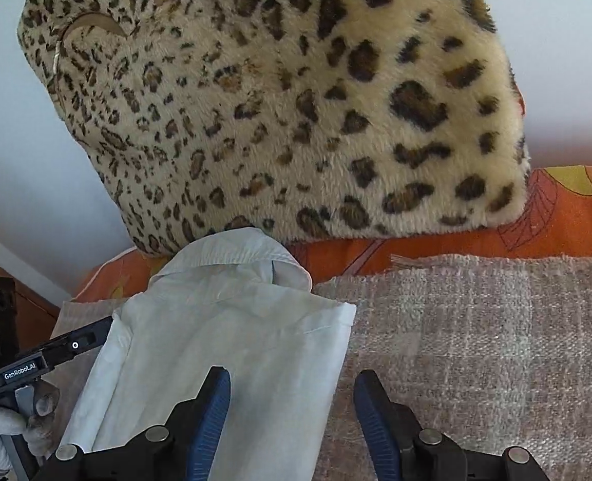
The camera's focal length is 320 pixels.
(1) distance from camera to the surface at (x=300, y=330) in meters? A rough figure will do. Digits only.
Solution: 0.12
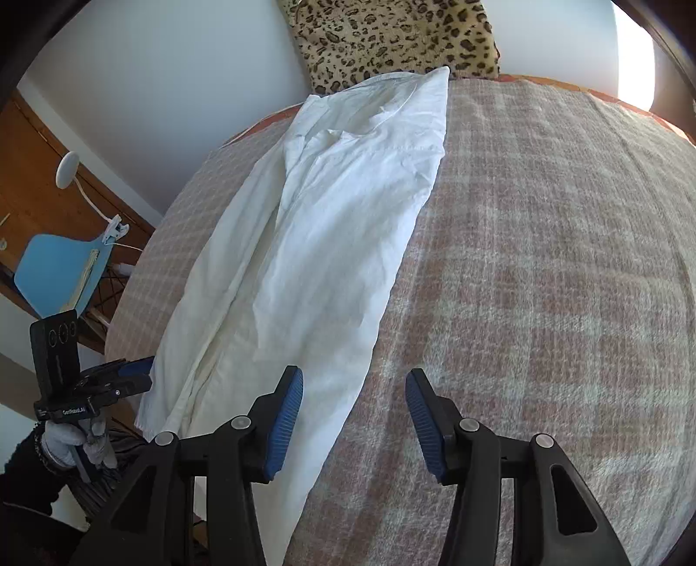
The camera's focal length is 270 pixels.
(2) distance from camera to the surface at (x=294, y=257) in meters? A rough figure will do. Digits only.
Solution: 0.19
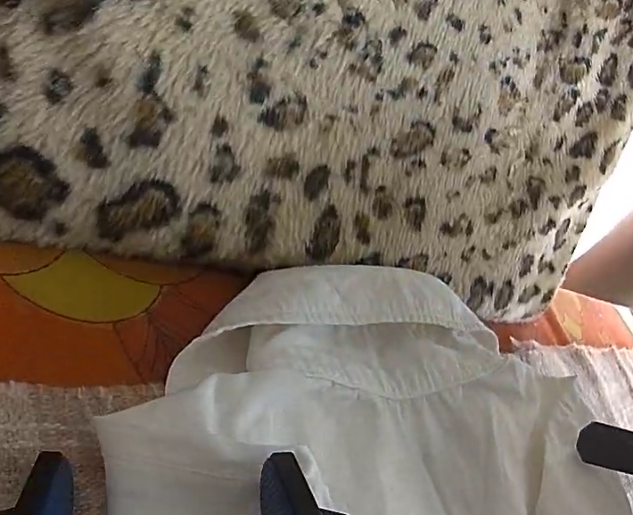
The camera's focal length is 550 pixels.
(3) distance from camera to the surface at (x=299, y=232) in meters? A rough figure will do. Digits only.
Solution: 0.19
